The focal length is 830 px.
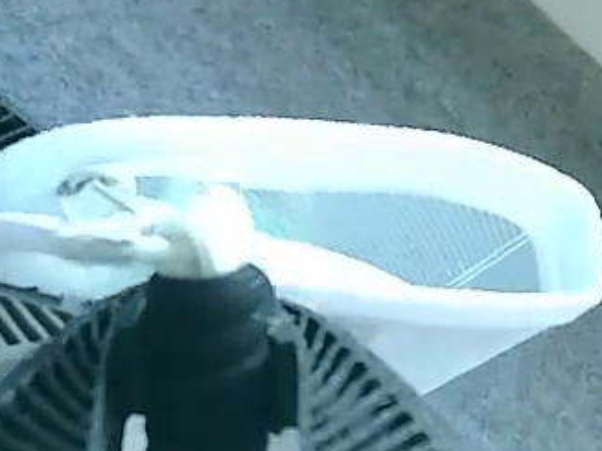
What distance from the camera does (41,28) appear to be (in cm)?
40.5

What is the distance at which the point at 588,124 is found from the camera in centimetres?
53.5

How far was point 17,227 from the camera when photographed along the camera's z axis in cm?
14.5

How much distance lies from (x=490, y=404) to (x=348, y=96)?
0.18 meters

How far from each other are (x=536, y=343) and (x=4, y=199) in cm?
33.9

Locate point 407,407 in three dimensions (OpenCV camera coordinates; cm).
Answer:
(1.3, 2.2, 10.4)

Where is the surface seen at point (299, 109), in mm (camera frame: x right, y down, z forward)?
(-1, -63, 447)

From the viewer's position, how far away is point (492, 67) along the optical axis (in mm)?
526

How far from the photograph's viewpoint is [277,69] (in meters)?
0.46

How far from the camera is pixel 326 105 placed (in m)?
0.46

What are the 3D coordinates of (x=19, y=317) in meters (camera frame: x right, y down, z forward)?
(-0.052, 0.017, 0.153)

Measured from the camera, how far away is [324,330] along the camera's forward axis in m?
0.12

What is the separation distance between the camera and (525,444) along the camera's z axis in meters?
0.40

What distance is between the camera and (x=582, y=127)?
20.88 inches
